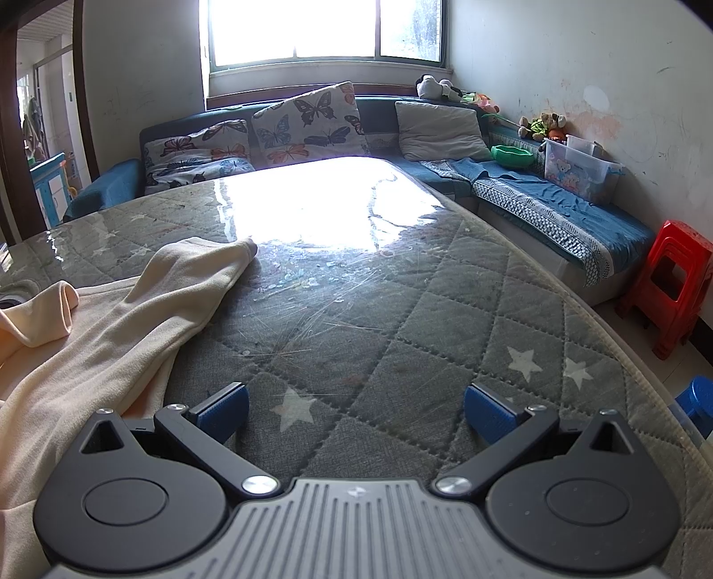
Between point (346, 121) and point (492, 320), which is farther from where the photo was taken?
point (346, 121)

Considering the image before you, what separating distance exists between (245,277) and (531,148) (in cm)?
213.0

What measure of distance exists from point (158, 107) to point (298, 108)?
898mm

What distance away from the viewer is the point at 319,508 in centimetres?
5.2

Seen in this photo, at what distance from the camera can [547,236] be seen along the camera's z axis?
3.953 feet

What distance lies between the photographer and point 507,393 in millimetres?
163

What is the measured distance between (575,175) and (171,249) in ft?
6.30

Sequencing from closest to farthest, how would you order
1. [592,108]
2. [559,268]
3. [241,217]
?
[241,217] → [559,268] → [592,108]

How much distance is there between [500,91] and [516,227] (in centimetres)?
152.0

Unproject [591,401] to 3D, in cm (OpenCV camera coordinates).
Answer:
(13.8, 5.5, 15.4)

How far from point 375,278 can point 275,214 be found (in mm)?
162

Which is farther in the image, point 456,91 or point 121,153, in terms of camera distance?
point 456,91

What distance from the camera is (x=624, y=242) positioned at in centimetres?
105.0

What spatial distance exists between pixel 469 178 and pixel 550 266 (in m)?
0.65

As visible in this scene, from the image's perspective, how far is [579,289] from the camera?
1.17m

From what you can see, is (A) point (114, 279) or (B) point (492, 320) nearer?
(B) point (492, 320)

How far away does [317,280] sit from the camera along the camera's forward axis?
0.25m

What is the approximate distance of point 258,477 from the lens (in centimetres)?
6.1

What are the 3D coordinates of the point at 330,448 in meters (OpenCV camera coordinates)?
(-0.012, 0.064, 0.142)

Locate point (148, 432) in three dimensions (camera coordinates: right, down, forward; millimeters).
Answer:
(-58, 34, 74)

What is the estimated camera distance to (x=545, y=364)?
0.18 meters

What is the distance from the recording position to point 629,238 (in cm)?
108.9

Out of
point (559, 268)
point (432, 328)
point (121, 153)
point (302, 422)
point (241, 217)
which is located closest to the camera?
point (302, 422)
